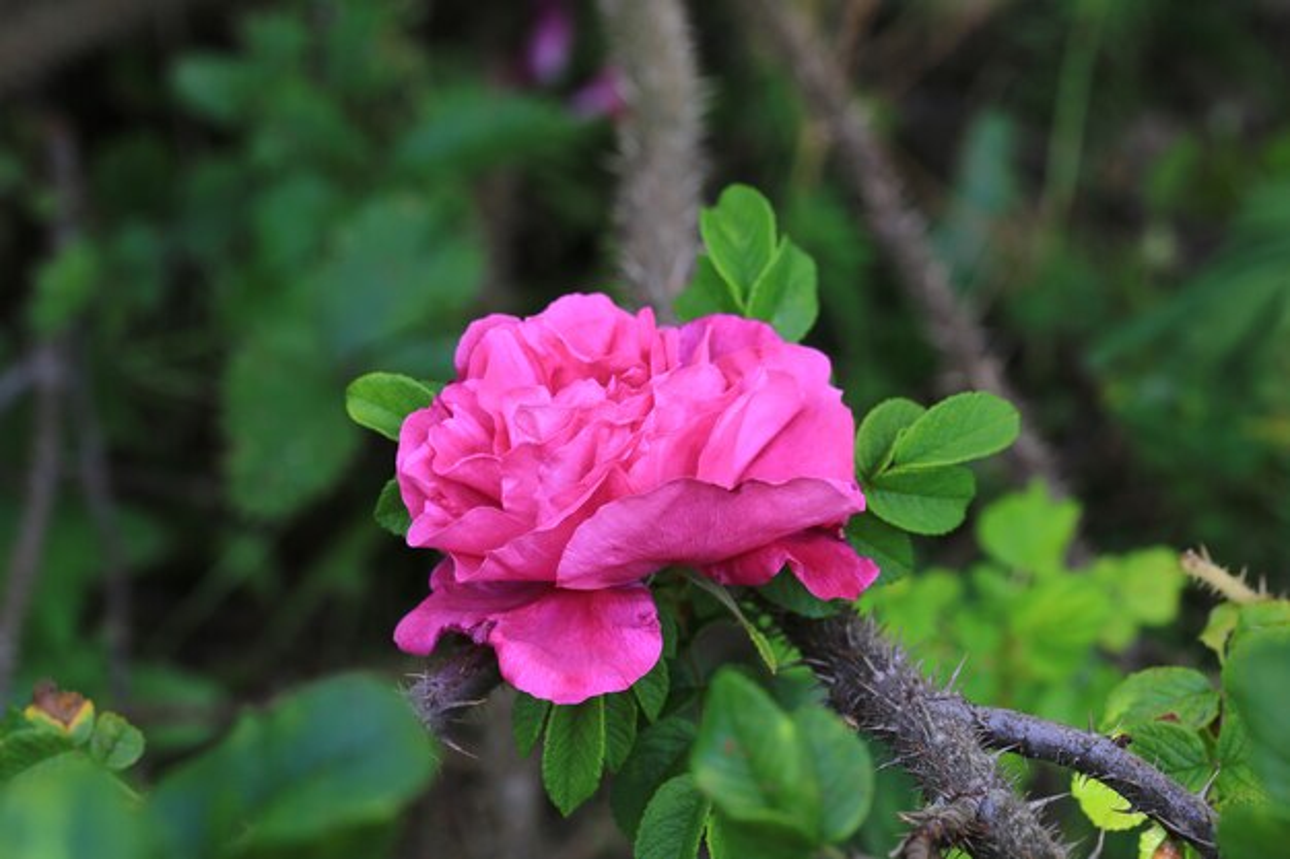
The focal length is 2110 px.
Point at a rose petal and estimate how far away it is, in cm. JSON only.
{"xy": [697, 526], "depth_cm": 36.7}
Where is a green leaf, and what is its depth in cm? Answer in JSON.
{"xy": [299, 771], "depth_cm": 29.8}
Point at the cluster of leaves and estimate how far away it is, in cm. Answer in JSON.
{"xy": [1035, 610], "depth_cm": 55.1}
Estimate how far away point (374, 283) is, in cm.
74.5
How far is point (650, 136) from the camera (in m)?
0.67
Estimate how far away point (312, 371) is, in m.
0.75
